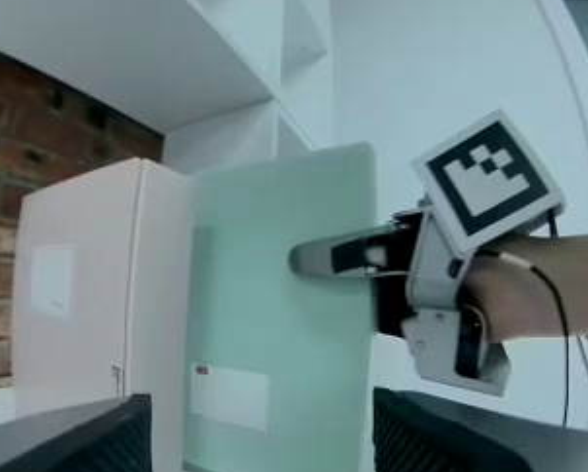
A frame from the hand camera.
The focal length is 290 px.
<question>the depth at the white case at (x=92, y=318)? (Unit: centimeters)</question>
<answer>17.5</answer>
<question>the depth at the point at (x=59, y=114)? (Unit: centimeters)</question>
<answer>36.6</answer>
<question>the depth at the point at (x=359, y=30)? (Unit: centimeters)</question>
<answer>100.1</answer>
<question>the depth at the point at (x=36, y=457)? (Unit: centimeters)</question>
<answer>3.4</answer>
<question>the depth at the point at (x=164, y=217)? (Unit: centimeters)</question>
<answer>19.4</answer>
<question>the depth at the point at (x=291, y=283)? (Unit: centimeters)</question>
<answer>23.8</answer>
